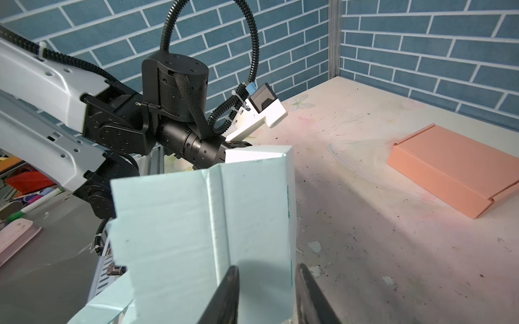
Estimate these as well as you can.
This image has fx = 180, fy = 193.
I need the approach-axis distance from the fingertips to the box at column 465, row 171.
About 186 mm
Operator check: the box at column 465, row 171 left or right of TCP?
Right
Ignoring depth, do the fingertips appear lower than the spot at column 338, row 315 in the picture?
No
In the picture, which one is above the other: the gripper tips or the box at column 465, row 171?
The box at column 465, row 171
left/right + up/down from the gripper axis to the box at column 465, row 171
315 mm right, then 41 mm down
